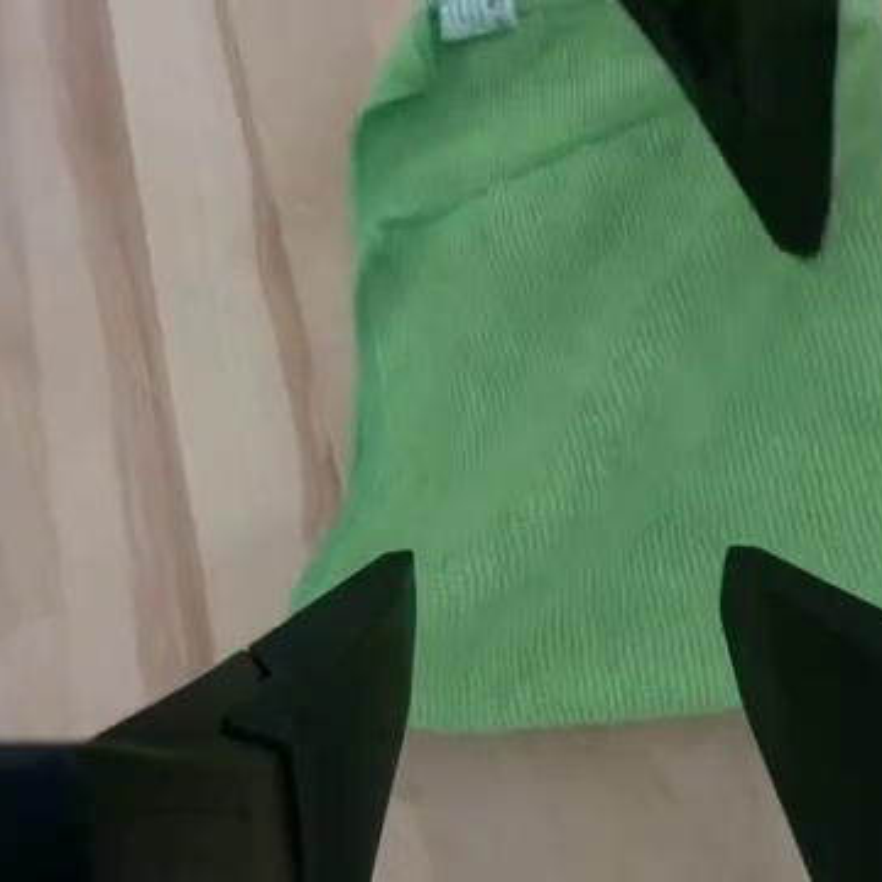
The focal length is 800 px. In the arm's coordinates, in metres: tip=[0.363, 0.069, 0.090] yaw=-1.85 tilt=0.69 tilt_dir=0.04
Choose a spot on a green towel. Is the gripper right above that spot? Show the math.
Green towel: pixel (652, 393)
Where the gripper would land: (630, 625)
Offset right in the picture ≈ 0.009 m
Offset up in the picture ≈ 0.061 m
Picture right, in the arm's axes = (cos(yaw), sin(yaw)) = (cos(-1.85), sin(-1.85)) = (-0.276, -0.961)
Picture up, in the arm's axes = (-sin(yaw), cos(yaw)) = (0.961, -0.276)
Move = offset right × picture right + offset up × picture up = 0.009 × (-0.276, -0.961) + 0.061 × (0.961, -0.276) = (0.056, -0.025) m
Goal = tip + move = (0.363, 0.069) + (0.056, -0.025) = (0.419, 0.044) m
Length of the move = √(0.056² + (-0.025)²) = 0.061 m
Lined up (within 0.02 m)? 0.061 ≥ 0.02, so no
